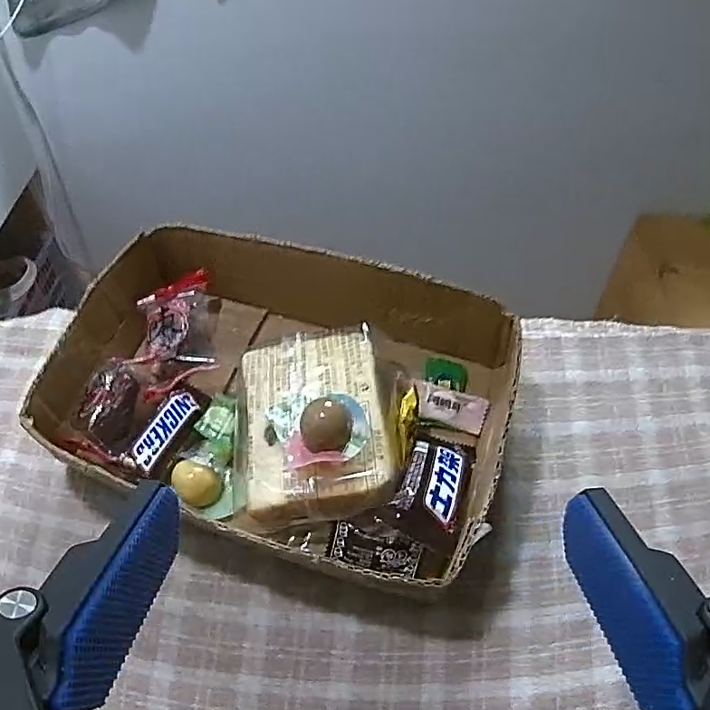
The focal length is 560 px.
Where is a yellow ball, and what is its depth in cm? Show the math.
Position in the image: (195, 481)
Edge pixels: (184, 458), (213, 505)
Size in pixels = √((213 − 184)² + (505 − 458)²) = 55 px
Actual size ≈ 3.1 cm
Depth = focal length × actual size / size in pixels = 560 × 3.1 / 55 = 31.6 cm
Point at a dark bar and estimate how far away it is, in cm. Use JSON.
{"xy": [442, 481], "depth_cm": 27.2}
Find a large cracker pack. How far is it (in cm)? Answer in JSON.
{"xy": [315, 395], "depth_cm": 30.2}
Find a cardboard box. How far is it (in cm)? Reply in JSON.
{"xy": [329, 277], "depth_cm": 34.5}
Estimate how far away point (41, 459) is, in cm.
32.3
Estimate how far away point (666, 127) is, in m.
0.671
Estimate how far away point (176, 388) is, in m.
0.332
